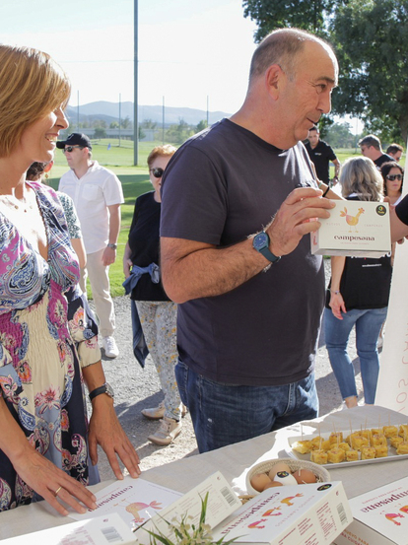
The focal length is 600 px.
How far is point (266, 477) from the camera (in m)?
1.54
